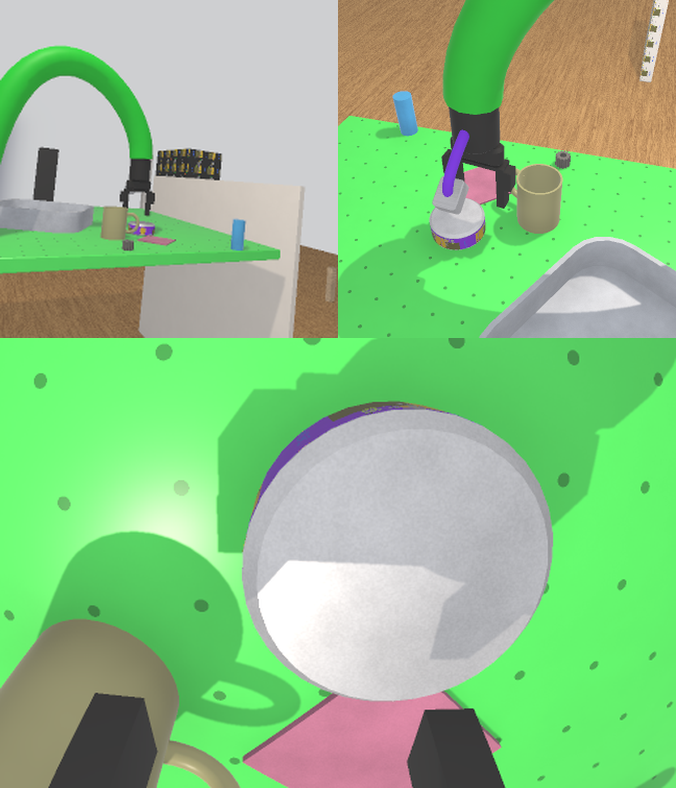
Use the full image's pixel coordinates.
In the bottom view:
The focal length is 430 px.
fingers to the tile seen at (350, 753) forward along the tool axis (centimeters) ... 5.7
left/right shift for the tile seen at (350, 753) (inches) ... 1.1 right
